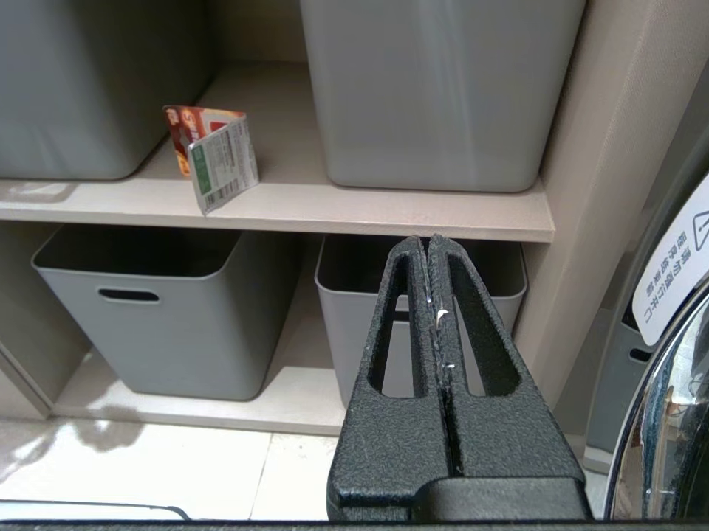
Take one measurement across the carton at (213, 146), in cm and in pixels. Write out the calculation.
Real span ~ 10.3 cm
Edge pixels: (204, 107), (227, 202)
Span in pixels = sqrt((227 - 204)**2 + (202 - 107)**2) = 98 px
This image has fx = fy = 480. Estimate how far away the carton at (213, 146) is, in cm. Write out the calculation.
Distance = focal length * real span / span in pixels = 480 * 10.3 / 98 = 50.4 cm
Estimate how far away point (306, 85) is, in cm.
74.3
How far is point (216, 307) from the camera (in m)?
0.62
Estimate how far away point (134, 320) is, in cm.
65.0
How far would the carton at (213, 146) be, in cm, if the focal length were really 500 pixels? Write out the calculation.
Distance = focal length * real span / span in pixels = 500 * 10.3 / 98 = 52.6 cm
